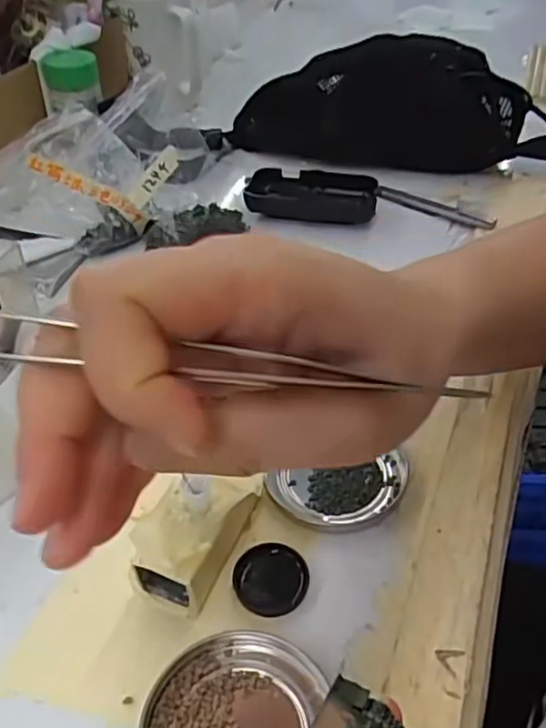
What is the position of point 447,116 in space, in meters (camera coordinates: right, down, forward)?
(0.166, -0.236, 0.622)

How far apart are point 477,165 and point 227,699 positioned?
534 millimetres

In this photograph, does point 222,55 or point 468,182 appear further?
point 222,55

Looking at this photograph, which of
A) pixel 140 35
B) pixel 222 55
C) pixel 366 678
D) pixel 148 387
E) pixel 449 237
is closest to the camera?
pixel 148 387

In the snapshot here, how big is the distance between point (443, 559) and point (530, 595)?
0.767ft

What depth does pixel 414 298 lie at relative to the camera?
7.49 inches

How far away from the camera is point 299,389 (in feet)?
0.508

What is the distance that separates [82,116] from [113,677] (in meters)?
0.440

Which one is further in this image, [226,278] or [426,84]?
[426,84]

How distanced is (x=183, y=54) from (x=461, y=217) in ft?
1.179

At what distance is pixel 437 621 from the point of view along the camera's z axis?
295 millimetres

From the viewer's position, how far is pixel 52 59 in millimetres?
619

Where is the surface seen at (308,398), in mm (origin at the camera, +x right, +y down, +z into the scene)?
(9, 8, 156)

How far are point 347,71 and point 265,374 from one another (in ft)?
1.772

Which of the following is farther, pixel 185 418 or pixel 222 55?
pixel 222 55

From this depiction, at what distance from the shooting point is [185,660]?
0.280 meters

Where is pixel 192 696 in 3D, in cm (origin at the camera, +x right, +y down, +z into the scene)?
(-3.4, 14.2, 27.2)

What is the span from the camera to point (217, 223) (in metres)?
0.531

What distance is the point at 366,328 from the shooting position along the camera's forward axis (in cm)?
16.7

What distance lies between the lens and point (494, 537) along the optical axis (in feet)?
1.081

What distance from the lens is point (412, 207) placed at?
569 mm

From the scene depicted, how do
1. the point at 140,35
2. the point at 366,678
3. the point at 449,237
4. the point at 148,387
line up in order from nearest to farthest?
the point at 148,387 → the point at 366,678 → the point at 449,237 → the point at 140,35

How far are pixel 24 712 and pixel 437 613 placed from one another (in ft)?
0.614
